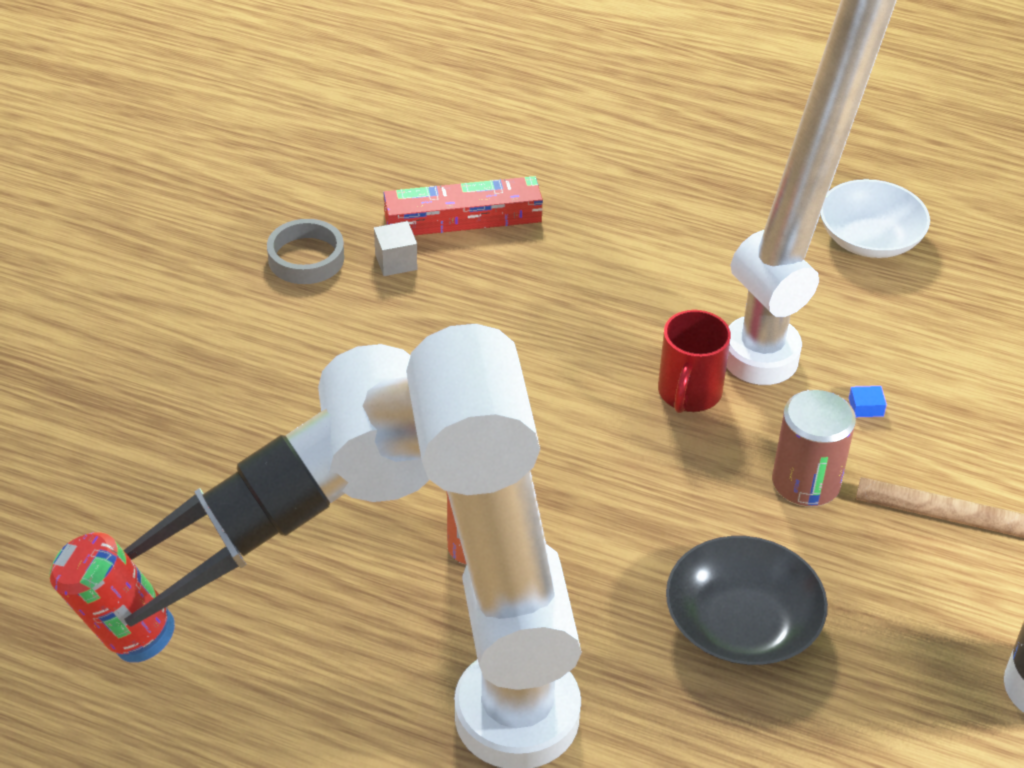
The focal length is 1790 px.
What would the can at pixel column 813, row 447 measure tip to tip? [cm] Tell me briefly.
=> 13 centimeters or so.
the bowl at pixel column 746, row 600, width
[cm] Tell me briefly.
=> 16 centimeters or so.
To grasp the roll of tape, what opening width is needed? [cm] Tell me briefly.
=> About 9 centimeters across.
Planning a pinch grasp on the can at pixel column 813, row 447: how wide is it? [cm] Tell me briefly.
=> Roughly 7 centimeters.
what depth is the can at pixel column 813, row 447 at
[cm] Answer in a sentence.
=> The camera is 184 centimeters from the can at pixel column 813, row 447.
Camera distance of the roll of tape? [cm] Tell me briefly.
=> Estimated at 212 centimeters.
